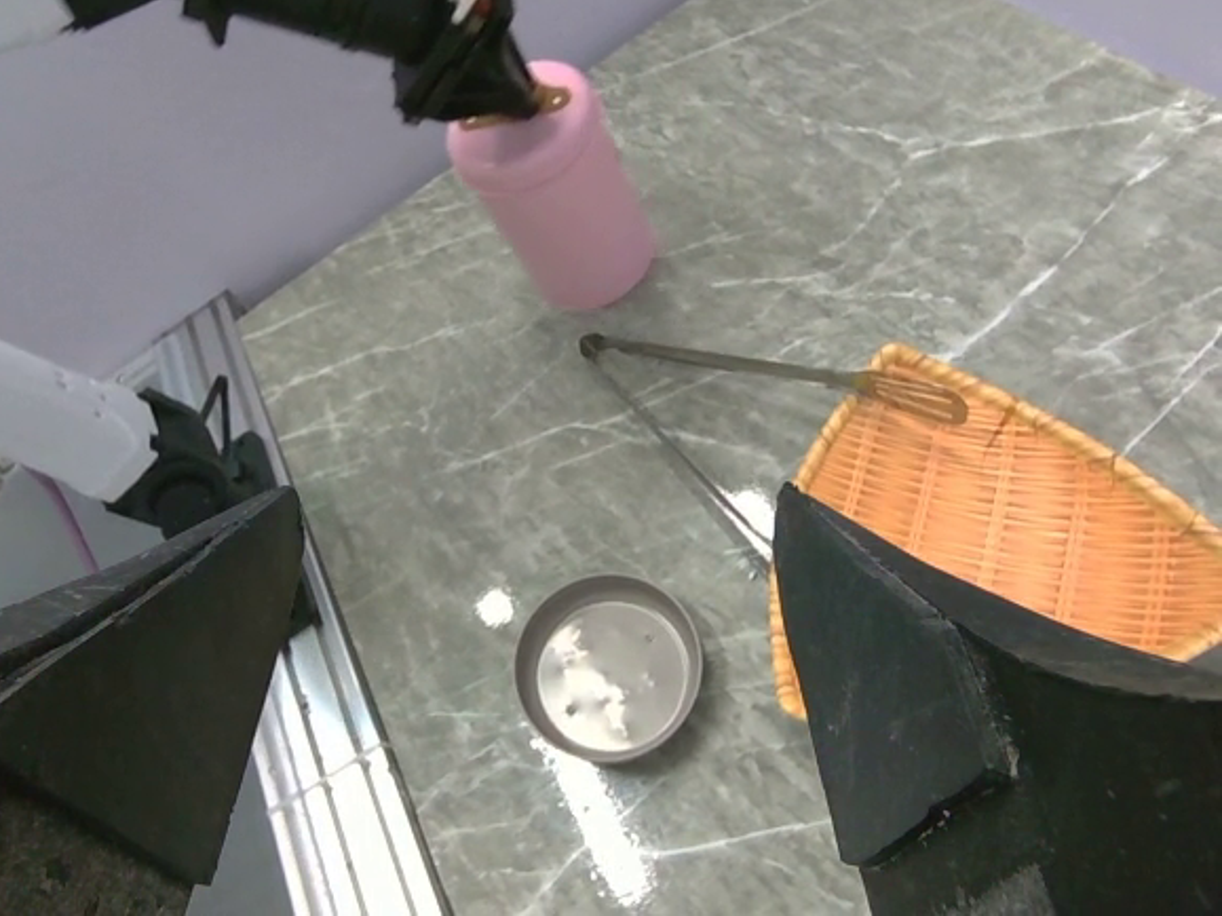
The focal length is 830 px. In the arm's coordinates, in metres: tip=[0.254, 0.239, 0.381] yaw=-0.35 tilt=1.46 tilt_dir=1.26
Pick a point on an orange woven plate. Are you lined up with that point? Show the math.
Orange woven plate: at (1014, 503)
Spot straight below the gripper: (802, 794)
Offset right in the picture ≈ 0.139 m
Offset up in the picture ≈ 0.142 m
Picture right, in the arm's axes = (cos(yaw), sin(yaw)) = (cos(-0.35), sin(-0.35)) = (0.939, -0.343)
Picture up, in the arm's axes = (-sin(yaw), cos(yaw)) = (0.343, 0.939)
Move = offset right × picture right + offset up × picture up = 0.139 × (0.939, -0.343) + 0.142 × (0.343, 0.939) = (0.179, 0.086) m
New position = tip + move = (0.254, 0.239) + (0.179, 0.086) = (0.433, 0.325) m
Length of the move = √(0.179² + 0.086²) = 0.199 m
Lined up (within 0.02 m)? 0.199 ≥ 0.02, so no
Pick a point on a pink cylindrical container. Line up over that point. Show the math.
Pink cylindrical container: at (554, 186)
Spot straight below the gripper: (802, 794)
Offset right in the picture ≈ -0.093 m
Offset up in the picture ≈ 0.357 m
Picture right, in the arm's axes = (cos(yaw), sin(yaw)) = (cos(-0.35), sin(-0.35)) = (0.939, -0.343)
Picture up, in the arm's axes = (-sin(yaw), cos(yaw)) = (0.343, 0.939)
Move = offset right × picture right + offset up × picture up = -0.093 × (0.939, -0.343) + 0.357 × (0.343, 0.939) = (0.035, 0.367) m
New position = tip + move = (0.254, 0.239) + (0.035, 0.367) = (0.289, 0.606) m
Length of the move = √(0.035² + 0.367²) = 0.369 m
Lined up before the move (within 0.02 m)? 0.369 ≥ 0.02, so no
